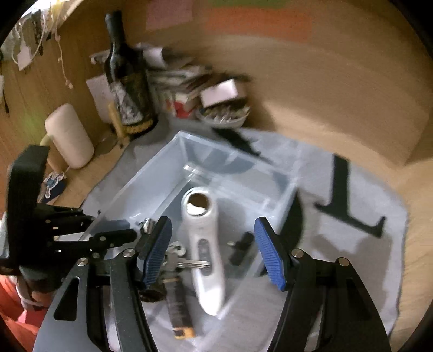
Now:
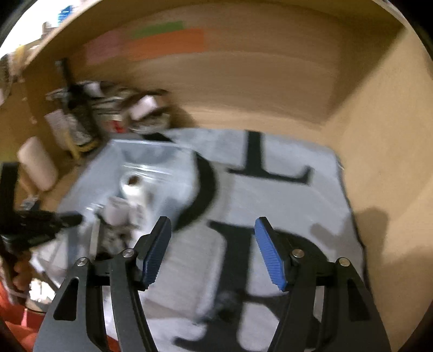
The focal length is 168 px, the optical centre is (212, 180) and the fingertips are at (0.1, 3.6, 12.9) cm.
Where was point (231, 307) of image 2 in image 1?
out of view
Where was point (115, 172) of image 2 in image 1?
[174, 173]
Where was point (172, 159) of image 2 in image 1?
[250, 173]
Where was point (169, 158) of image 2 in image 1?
[247, 171]
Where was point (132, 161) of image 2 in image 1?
[197, 162]
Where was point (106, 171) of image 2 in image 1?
[161, 169]
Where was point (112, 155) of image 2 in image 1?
[172, 151]
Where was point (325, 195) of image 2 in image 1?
[389, 252]
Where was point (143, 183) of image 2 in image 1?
[213, 203]
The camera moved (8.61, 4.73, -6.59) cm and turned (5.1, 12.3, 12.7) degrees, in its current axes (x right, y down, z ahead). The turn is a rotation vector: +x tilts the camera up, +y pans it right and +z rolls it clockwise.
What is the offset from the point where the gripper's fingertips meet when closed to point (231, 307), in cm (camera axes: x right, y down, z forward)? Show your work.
Same point in image 1: out of view, so can't triangulate
Depth by eye ≈ 15.9 cm
Right of the camera ≈ 2.3 cm
Down from the camera ≈ 15.4 cm
Offset = (right, down, depth) - fingertips = (2.3, 15.4, 15.9) - (0.1, 3.6, 12.9) = (2.2, 11.8, 3.0) cm
Between the fingers? no
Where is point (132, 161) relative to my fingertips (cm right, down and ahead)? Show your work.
Same point in image 1: (197, 162)
Lens distortion: too large to triangulate
Depth by eye ≈ 30.7 cm
Right of the camera ≈ -16.1 cm
Down from the camera ≈ -3.8 cm
Offset = (right, down, depth) - fingertips = (-16.1, -3.8, 30.7) - (0.1, 3.6, 12.9) = (-16.2, -7.4, 17.8) cm
Between the fingers? no
